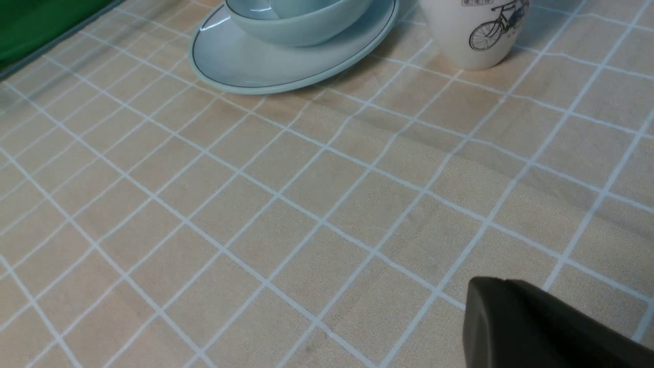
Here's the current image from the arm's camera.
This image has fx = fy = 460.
<question>Is the surface at (x=125, y=317) nearer the camera than the plate near (x=240, y=61), or is it the reverse?</question>
<answer>the surface at (x=125, y=317)</answer>
<question>What's the depth of the surface at (x=467, y=88) in this frame, in inches? Round it.</question>
<answer>12 in</answer>
<question>Quick one: depth of the surface at (x=178, y=25), in inches? Round it.</question>
<answer>19 in</answer>
<question>camera to the surface at (x=165, y=216) distance pls
[inches] Round it.</question>
<answer>12 in</answer>
<question>Of the surface at (x=192, y=269) and the surface at (x=188, y=39), is the latter farther from the camera? Return a boolean.</question>
<answer>true</answer>
<question>Depth of the surface at (x=557, y=102) from the viewer, in inches? Round it.</question>
<answer>11 in</answer>
